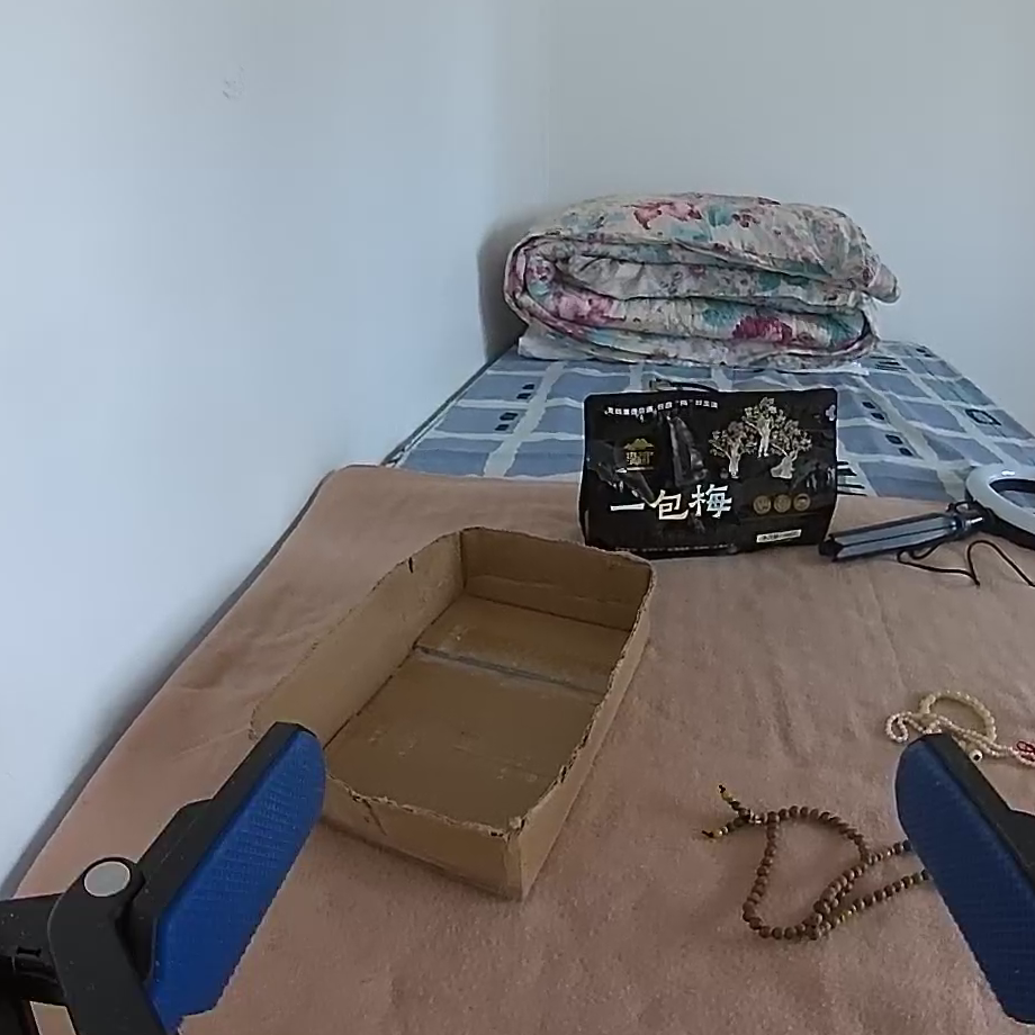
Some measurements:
To push the black snack bag seen at (691, 469) off the nearer of the photo's left and right edges, which side of it do I poke, right or left?
left
Relative to the black snack bag seen at (691, 469), is steering to the right a move away from or toward it?
toward
